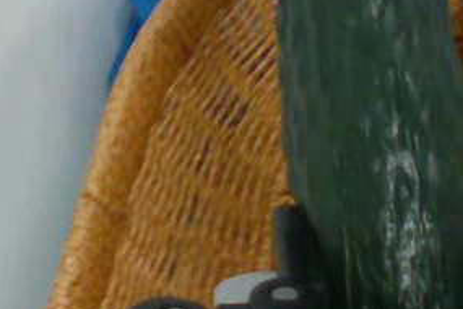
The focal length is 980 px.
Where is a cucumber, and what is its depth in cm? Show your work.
Location: (371, 75)
Edge pixels: (282, 92), (461, 70)
Apparent size = sqrt((461 - 282)^2 + (92 - 70)^2) = 180 px
Physical size: about 3.2 cm
Distance from the camera = focal length * physical size / apparent size = 980 * 3.2 / 180 = 17.4 cm
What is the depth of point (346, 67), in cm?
17.0
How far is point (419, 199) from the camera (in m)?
0.166
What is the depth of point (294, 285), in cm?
14.9
